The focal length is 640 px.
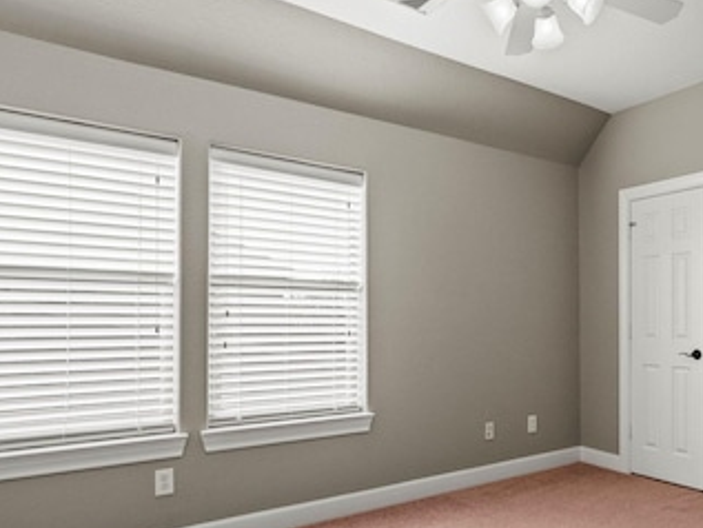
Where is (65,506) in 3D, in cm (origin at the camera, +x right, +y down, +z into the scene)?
(-127, 114, 323)

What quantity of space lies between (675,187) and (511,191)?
117 centimetres

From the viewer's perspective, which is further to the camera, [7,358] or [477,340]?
[477,340]

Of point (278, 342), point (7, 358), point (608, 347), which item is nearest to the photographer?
point (7, 358)

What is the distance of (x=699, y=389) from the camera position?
12.6ft

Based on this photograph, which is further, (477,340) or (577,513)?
(477,340)

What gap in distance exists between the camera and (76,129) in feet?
11.2

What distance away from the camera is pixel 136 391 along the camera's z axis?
11.3 feet

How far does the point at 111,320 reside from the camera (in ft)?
11.2

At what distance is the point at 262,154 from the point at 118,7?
94cm

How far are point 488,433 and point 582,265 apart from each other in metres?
1.58

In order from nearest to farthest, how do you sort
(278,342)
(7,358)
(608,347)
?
1. (7,358)
2. (278,342)
3. (608,347)

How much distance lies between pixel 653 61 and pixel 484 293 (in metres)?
1.87

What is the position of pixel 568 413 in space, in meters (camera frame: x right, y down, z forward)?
(1.73, 1.20, 4.79)

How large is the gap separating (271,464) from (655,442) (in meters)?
2.64

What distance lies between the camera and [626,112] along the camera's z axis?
457 centimetres

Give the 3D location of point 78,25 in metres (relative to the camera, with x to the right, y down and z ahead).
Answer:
(-1.17, -1.06, 3.34)

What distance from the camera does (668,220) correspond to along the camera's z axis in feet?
13.7

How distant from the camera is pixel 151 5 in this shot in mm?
3314

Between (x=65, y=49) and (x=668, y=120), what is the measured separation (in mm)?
3574

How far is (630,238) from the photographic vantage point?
448 cm

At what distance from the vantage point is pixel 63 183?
3.40m
